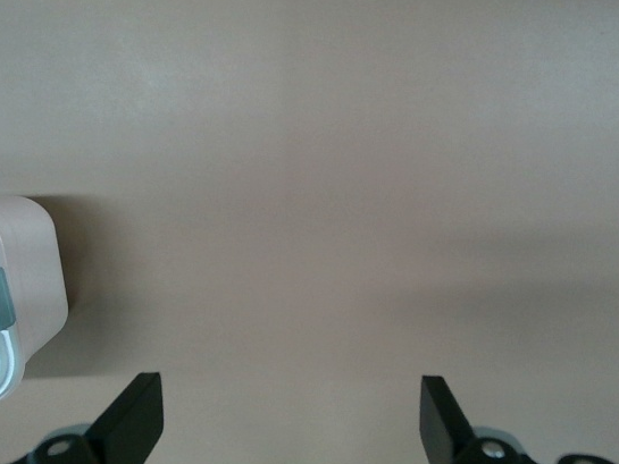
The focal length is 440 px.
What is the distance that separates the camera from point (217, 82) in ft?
1.779

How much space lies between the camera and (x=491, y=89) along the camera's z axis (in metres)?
0.527

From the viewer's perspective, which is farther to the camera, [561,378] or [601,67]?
[561,378]

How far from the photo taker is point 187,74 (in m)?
0.542

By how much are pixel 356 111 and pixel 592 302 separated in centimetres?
40.7

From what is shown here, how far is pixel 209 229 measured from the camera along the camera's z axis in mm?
581

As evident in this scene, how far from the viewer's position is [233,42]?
1.744ft

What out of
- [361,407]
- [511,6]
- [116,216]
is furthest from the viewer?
[361,407]

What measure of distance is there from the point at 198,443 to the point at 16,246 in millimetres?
370

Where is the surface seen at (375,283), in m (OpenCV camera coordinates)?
(0.088, 0.068, 0.585)

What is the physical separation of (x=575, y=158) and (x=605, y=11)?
0.174m

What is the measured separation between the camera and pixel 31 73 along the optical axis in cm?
55.1

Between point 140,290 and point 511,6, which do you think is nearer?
point 511,6

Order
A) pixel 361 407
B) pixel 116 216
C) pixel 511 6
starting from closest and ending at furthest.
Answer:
pixel 511 6
pixel 116 216
pixel 361 407

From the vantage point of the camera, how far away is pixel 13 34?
54.3cm

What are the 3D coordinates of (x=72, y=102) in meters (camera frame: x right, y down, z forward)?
(-0.297, -0.163, 0.556)

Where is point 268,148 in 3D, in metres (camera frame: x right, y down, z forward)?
(-0.051, -0.106, 0.555)

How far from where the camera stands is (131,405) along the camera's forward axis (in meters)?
0.134

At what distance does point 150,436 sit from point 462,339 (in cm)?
52.5

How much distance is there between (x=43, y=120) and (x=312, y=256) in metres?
0.383

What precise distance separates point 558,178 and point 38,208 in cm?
66.0

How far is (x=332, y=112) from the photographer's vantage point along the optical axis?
1.780 feet

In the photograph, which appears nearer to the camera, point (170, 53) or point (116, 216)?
point (170, 53)
